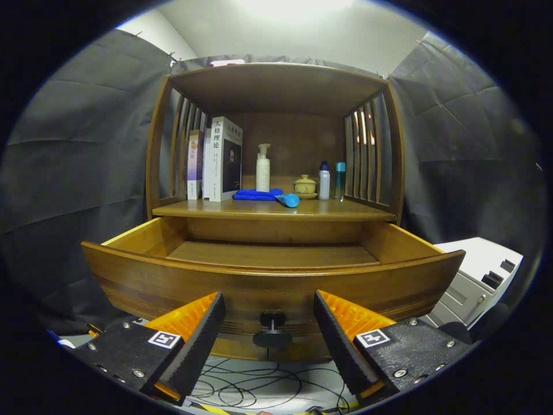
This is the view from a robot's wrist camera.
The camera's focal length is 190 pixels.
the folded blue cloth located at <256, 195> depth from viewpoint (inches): 21.5
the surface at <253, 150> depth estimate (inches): 26.1
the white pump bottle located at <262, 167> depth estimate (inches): 22.5
